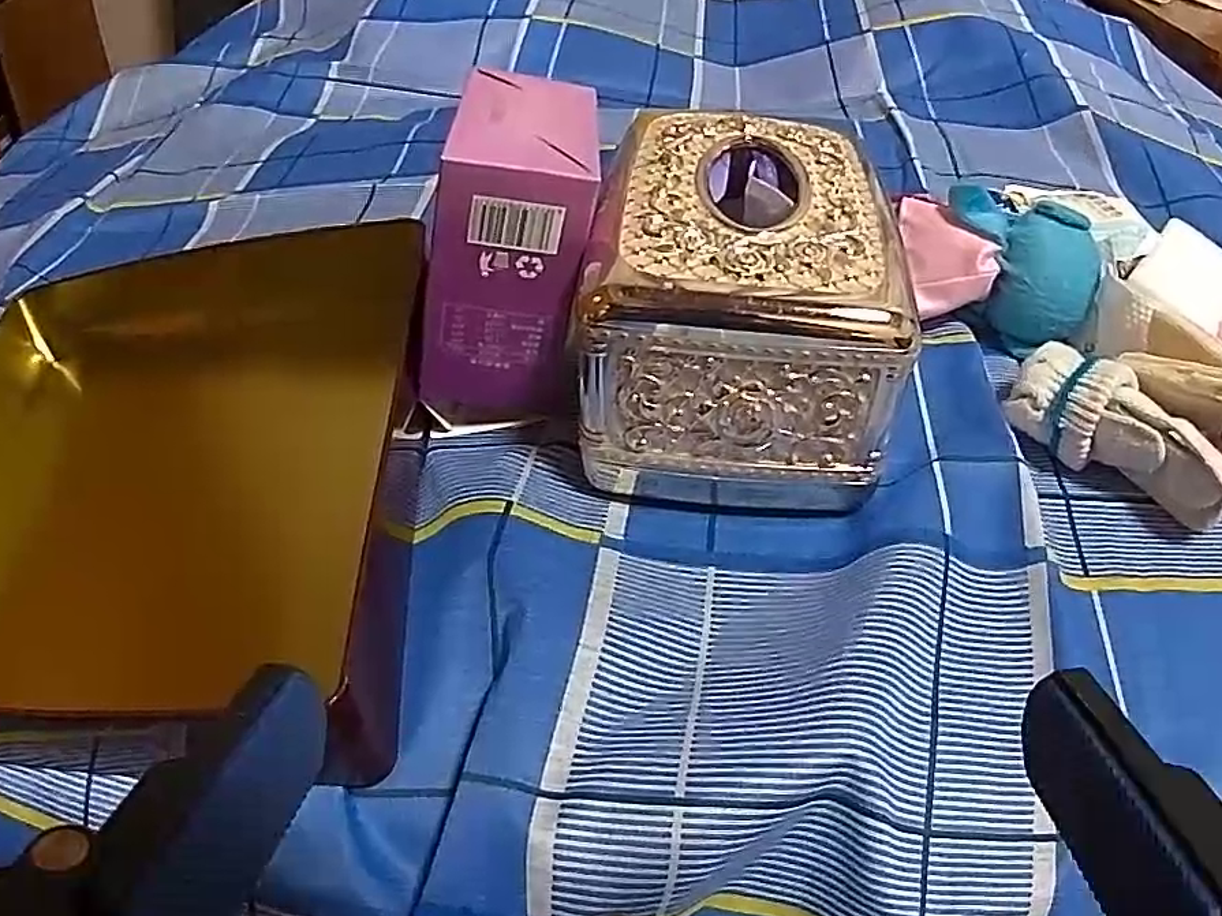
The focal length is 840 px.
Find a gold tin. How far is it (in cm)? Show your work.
Position in the image: (743, 314)
Opposite edges: (579, 293), (917, 328)
Apparent span = √((917 − 579)² + (328 − 293)²) = 340 px
Real span ≈ 11.5 cm
Distance from the camera = focal length × real span / apparent span = 840 × 11.5 / 340 = 28.4 cm
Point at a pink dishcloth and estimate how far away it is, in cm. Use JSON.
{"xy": [948, 260], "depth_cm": 41.0}
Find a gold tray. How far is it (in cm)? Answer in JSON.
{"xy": [129, 512], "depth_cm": 33.2}
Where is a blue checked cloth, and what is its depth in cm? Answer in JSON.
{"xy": [705, 752], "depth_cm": 24.1}
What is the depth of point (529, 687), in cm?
25.4
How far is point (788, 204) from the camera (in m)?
0.320
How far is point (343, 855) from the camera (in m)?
0.235
